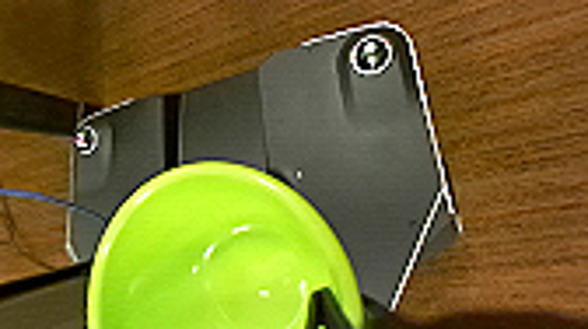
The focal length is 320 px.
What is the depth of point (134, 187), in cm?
55.8
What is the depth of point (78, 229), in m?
0.593
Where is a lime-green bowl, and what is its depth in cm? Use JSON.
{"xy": [222, 257], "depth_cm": 16.5}
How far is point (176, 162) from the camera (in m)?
0.571
